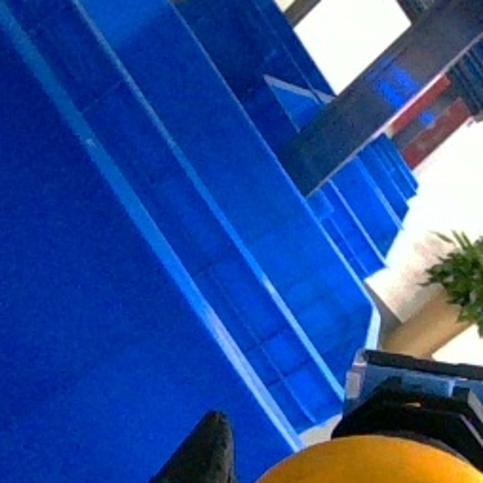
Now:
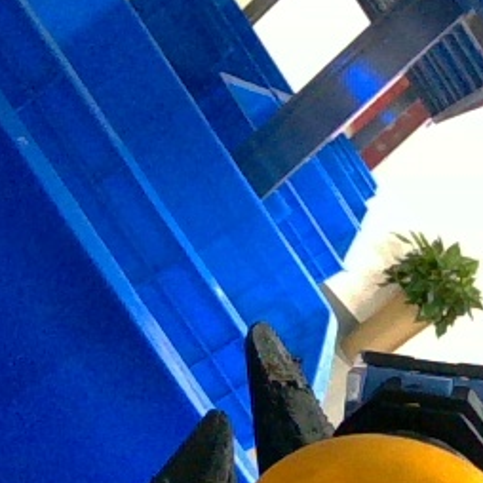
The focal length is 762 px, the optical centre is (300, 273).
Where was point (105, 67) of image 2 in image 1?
[155, 72]
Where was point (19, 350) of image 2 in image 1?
[87, 336]
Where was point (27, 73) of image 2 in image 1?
[86, 80]
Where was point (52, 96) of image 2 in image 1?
[109, 101]
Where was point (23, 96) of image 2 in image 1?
[83, 101]
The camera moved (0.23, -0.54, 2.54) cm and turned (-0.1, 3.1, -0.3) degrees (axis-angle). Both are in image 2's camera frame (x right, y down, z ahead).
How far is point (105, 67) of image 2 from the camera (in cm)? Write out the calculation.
Same point in image 1: (155, 72)
Lens distortion: small
With the camera's turn undone = (155, 72) rotated by (0.1, -3.1, 0.3) degrees = (113, 67)
Disparity in x = 113 - 105 = 8 px, too small to triangulate
Depth ≈ 84.6 cm
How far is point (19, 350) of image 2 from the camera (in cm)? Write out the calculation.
Same point in image 1: (87, 336)
Lens distortion: small
With the camera's turn undone = (87, 336) rotated by (0.1, -3.1, 0.3) degrees = (42, 334)
Disparity in x = 42 - 19 = 23 px
Pixels from centre = 42 - 300 = -258 px
Depth = (focal length × move right - pixels from centre × move ahead) / disparity = (762 × 0.23 - (-258) × 2.54) / 23 = (175.26 - (-655.32)) / 23 = 830.58 / 23 = 36.1 cm
